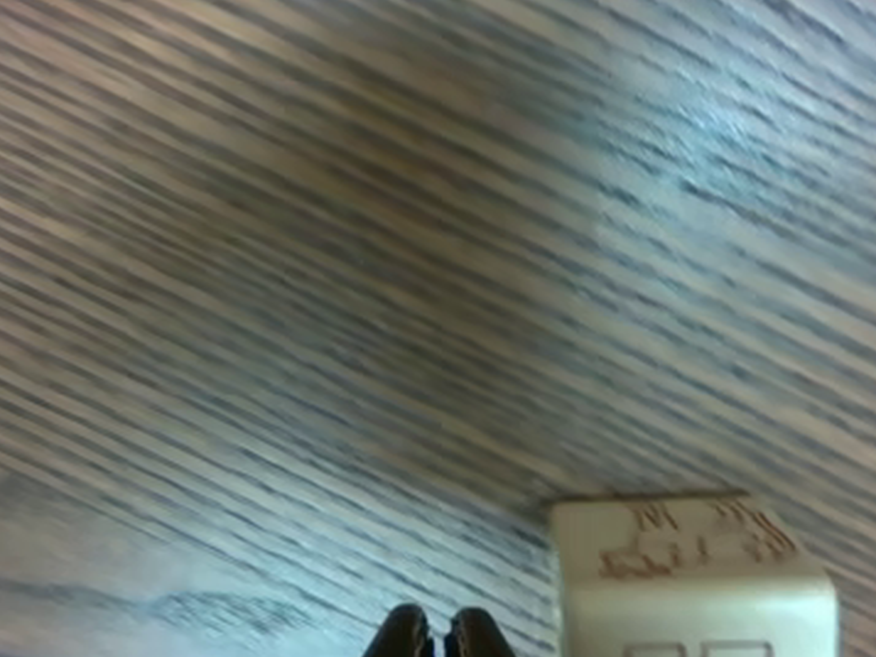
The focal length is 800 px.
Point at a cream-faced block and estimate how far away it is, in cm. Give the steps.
Position in the image: (700, 606)
Edge pixels: (563, 649), (837, 649)
Apparent size = 837 − 563 = 274 px
True size ≈ 3.1 cm
Distance from the camera = focal length × true size / apparent size = 800 × 3.1 / 274 = 9.1 cm
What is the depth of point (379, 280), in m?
0.115
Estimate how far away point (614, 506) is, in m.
0.117
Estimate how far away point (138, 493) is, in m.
0.125
